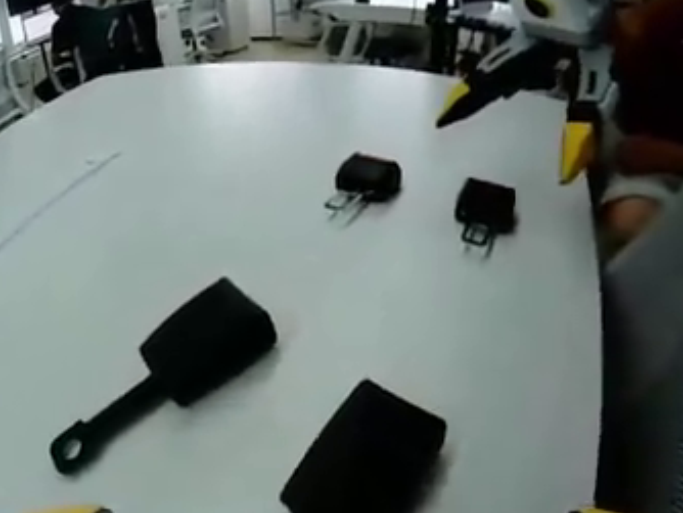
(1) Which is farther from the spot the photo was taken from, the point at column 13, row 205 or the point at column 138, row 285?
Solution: the point at column 13, row 205
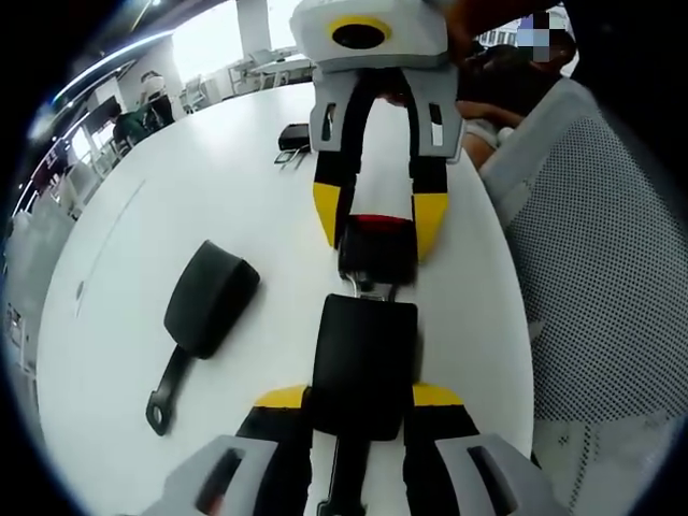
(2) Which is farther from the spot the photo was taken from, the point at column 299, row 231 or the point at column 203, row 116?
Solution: the point at column 203, row 116
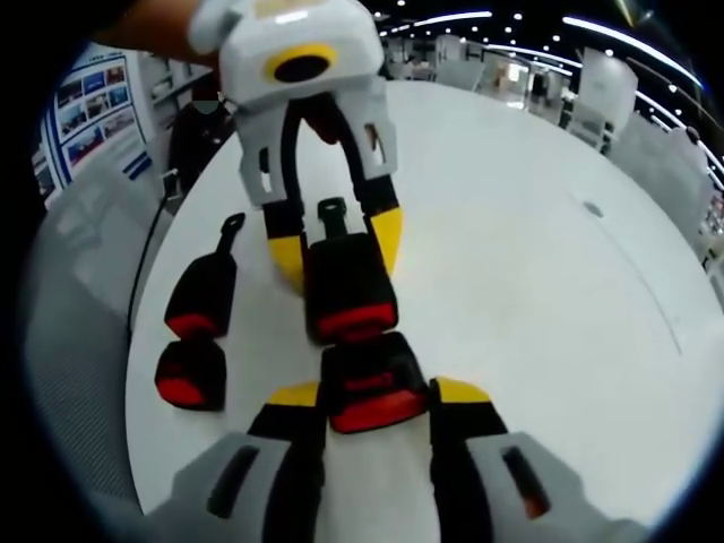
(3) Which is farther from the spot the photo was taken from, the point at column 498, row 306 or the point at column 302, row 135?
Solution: the point at column 302, row 135
